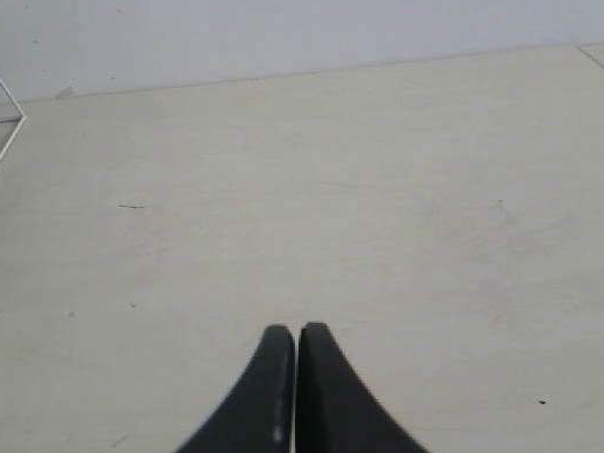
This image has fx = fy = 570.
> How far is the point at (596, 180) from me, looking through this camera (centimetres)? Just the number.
45.0
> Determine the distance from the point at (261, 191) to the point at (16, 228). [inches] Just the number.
7.7
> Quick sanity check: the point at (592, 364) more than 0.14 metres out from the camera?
yes
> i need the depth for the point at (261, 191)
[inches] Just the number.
18.6
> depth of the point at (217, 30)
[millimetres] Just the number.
617
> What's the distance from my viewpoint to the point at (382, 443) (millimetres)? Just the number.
76
